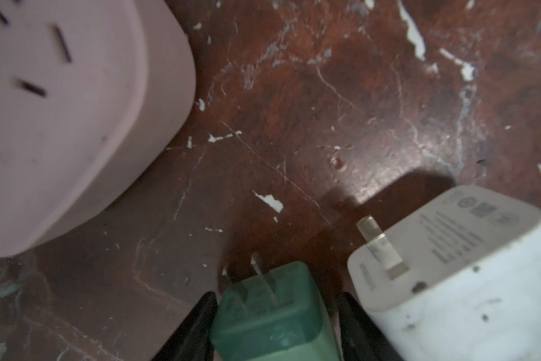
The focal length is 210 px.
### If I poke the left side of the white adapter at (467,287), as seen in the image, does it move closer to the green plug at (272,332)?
no

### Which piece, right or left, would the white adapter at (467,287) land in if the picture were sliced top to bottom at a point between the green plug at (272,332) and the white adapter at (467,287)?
right

